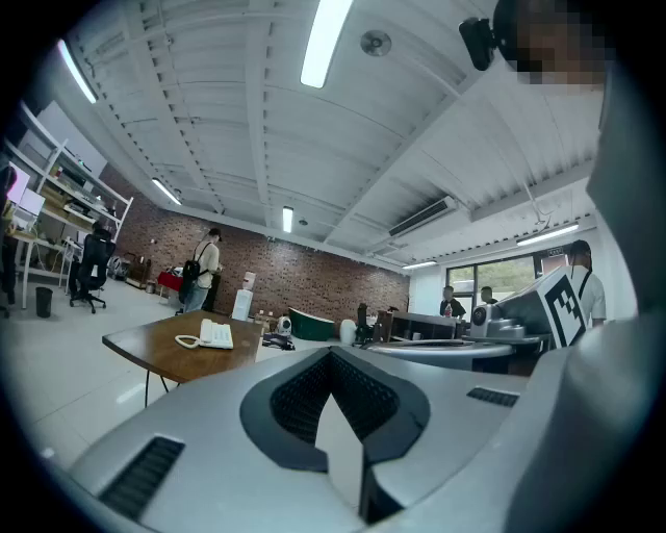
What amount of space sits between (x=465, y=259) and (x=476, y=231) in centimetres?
139.1

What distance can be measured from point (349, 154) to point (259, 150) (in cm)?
119.7

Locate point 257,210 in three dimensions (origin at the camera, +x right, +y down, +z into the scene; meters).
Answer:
(-1.927, -1.357, 3.683)

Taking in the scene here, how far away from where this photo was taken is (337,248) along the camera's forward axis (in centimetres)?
465.4

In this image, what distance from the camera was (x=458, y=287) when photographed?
376.5 cm

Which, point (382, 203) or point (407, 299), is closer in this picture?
point (382, 203)

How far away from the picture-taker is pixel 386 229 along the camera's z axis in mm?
3396

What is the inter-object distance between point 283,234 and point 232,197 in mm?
1676

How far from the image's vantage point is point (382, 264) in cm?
501.4

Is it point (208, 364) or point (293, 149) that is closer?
point (208, 364)

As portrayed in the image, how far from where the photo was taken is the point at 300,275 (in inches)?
164.50

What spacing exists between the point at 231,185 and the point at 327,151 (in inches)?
88.70

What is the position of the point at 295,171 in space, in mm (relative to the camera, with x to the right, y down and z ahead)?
(-594, -1449, 2217)

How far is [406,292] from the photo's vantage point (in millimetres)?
5198

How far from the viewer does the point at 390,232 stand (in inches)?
119.12

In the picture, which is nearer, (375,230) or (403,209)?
(403,209)

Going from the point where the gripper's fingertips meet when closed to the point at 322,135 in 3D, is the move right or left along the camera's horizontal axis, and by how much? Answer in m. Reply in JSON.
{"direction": "left", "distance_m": 0.138}

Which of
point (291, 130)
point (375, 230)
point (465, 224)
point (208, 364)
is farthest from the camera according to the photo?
point (375, 230)

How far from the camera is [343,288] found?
14.743 feet

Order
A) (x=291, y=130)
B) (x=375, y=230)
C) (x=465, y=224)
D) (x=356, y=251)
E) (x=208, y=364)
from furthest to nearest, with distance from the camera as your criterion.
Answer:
(x=356, y=251)
(x=375, y=230)
(x=465, y=224)
(x=291, y=130)
(x=208, y=364)

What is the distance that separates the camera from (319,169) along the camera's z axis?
83.05 inches

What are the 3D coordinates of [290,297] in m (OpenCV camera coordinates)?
(-1.105, 0.876, 3.992)

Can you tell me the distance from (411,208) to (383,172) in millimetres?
1091

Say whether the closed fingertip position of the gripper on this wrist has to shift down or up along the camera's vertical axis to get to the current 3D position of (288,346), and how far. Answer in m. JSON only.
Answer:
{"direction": "down", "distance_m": 1.380}

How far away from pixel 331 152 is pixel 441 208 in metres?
1.700

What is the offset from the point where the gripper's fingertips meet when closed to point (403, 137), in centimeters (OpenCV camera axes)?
(76.0, -143.5, 125.7)

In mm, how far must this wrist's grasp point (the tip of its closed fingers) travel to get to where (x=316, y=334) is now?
3834
